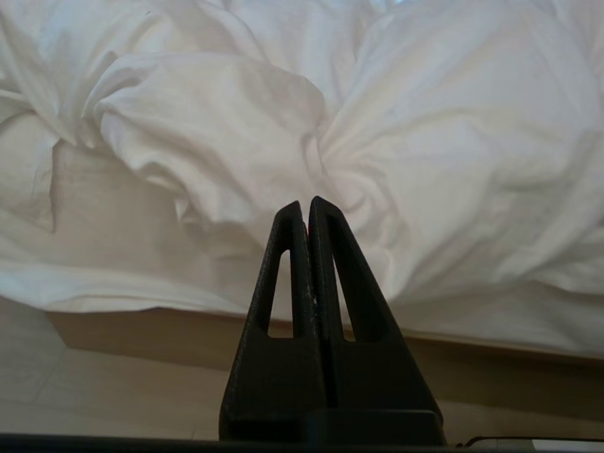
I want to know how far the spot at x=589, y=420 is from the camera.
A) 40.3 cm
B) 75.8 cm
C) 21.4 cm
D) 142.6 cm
B
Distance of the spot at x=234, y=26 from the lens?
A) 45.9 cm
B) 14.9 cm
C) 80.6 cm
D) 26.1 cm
A
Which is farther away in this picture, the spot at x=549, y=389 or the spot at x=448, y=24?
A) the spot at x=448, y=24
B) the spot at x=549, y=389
B
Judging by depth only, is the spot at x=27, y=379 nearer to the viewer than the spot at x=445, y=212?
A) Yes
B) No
B
